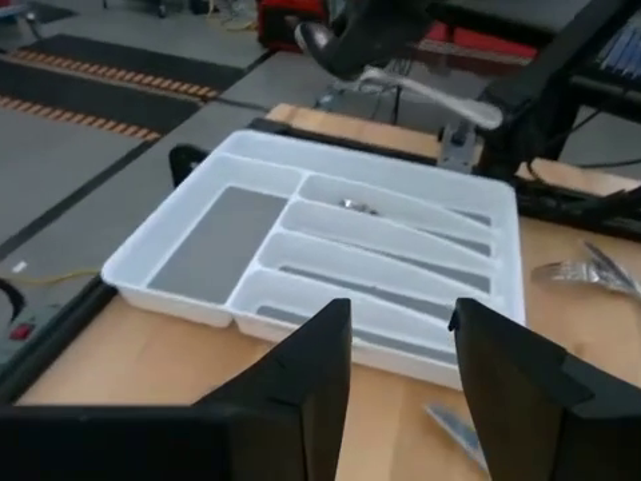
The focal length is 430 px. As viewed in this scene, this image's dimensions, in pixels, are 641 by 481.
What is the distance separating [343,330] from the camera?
0.09m

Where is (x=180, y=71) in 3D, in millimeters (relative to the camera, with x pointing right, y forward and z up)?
(-928, 3014, 1136)

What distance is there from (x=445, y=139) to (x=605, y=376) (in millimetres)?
682

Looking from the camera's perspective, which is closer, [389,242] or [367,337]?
[367,337]

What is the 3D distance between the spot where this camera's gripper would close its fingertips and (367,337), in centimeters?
31.8

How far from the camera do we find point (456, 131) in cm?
70.7

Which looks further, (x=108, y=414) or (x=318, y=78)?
(x=318, y=78)

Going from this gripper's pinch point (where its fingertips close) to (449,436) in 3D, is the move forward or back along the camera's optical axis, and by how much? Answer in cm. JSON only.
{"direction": "forward", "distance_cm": 24.5}

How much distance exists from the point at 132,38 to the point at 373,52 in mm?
3694

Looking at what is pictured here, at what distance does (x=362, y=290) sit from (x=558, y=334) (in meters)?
0.21

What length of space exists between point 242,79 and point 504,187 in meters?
2.72

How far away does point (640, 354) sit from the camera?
16.36 inches

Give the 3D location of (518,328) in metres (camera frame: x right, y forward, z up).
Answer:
(0.040, 0.083, -0.018)

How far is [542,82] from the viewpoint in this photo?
1.627 feet

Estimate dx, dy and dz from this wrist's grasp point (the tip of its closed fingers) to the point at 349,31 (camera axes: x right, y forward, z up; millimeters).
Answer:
(1, 211, 174)

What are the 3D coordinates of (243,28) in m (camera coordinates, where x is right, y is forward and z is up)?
(-0.637, 3.734, 1.788)

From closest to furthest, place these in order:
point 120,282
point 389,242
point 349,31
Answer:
point 349,31 < point 120,282 < point 389,242

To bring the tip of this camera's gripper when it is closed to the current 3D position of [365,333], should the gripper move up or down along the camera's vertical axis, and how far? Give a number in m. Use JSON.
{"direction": "down", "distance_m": 0.070}

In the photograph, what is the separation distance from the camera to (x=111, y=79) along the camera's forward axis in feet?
9.38

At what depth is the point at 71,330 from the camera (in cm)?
40.7

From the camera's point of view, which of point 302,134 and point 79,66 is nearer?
point 302,134

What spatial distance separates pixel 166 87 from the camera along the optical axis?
2.81 meters

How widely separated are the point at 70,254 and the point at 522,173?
1.63 m

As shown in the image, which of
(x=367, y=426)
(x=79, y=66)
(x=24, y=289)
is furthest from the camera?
(x=79, y=66)

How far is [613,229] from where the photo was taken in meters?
0.55

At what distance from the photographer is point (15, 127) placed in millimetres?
2373

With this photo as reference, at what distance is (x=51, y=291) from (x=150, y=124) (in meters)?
1.21
